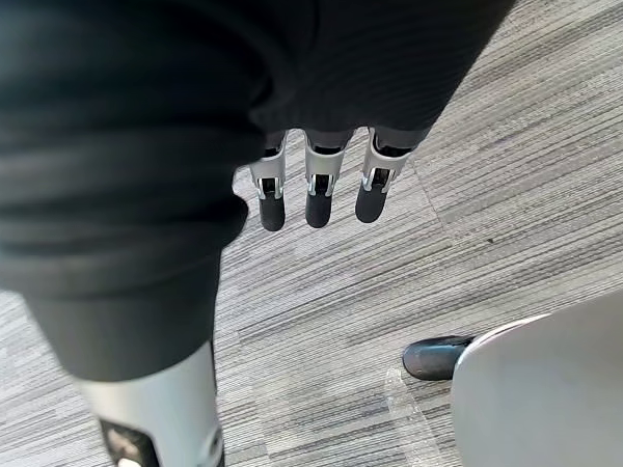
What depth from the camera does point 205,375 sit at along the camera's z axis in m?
0.060

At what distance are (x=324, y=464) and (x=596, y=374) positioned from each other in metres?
0.557

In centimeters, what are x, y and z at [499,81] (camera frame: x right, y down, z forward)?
(35.7, -28.7, 63.2)

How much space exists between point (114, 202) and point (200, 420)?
46 mm

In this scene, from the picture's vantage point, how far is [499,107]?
62.1 cm

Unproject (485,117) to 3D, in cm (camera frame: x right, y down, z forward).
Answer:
(32.7, -21.7, 62.3)

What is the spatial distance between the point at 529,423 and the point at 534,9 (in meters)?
0.788

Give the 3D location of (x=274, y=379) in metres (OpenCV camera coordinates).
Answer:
(-0.074, 0.295, 0.618)

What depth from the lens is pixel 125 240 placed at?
45 mm

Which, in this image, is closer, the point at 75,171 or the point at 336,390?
the point at 75,171

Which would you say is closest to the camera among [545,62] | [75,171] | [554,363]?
[75,171]

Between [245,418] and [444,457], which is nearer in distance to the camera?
[444,457]

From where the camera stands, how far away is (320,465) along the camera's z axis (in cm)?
55.5

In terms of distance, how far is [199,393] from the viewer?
0.194 ft

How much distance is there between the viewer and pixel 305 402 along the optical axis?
23.17 inches

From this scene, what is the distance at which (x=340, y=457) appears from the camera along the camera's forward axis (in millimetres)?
548

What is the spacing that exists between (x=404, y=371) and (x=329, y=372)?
136 mm

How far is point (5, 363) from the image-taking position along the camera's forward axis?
911 mm

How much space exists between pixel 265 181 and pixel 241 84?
0.108 meters

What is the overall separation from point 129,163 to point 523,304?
2.036 feet

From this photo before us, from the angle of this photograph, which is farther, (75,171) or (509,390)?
(509,390)

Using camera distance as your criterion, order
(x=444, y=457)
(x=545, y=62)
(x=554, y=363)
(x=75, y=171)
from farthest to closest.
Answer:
(x=545, y=62) → (x=444, y=457) → (x=554, y=363) → (x=75, y=171)

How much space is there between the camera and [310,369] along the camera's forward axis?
0.600m
